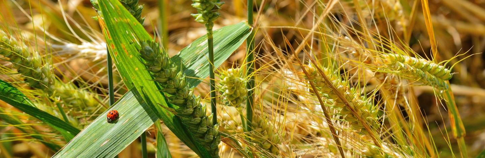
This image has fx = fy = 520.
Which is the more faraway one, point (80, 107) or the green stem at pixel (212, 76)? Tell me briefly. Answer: Point (80, 107) is deeper.
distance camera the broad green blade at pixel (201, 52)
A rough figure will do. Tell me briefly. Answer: 0.30m or so.
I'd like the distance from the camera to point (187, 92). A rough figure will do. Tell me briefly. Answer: 0.25m.
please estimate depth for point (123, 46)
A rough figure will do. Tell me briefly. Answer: 0.26m.
